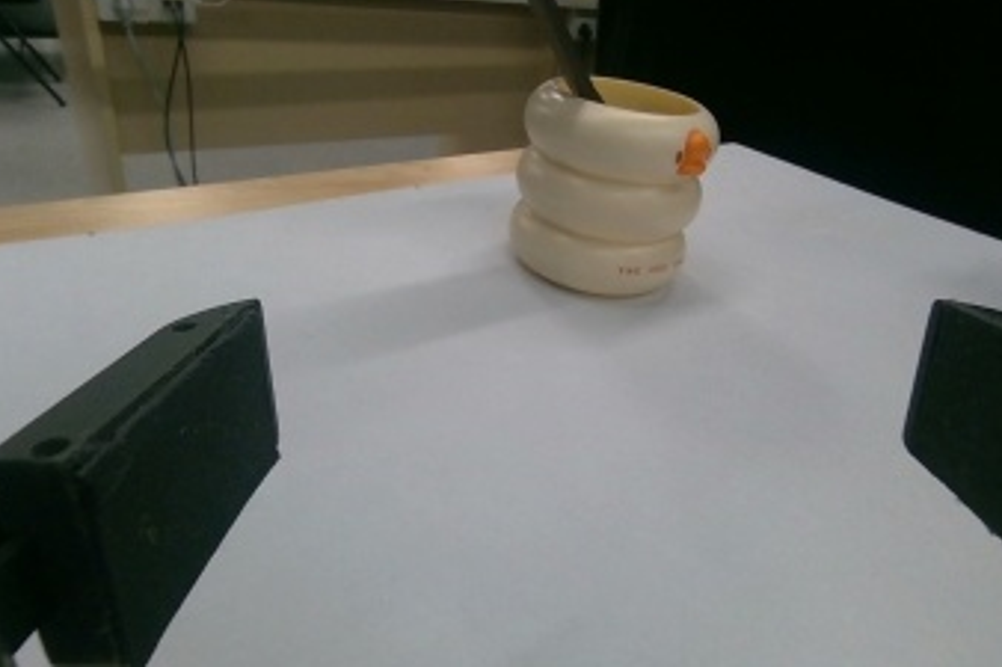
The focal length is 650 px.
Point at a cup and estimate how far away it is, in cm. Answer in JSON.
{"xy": [615, 155], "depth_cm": 30.8}
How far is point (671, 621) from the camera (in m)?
0.188
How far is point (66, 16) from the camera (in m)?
1.414
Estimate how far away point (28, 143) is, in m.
2.238
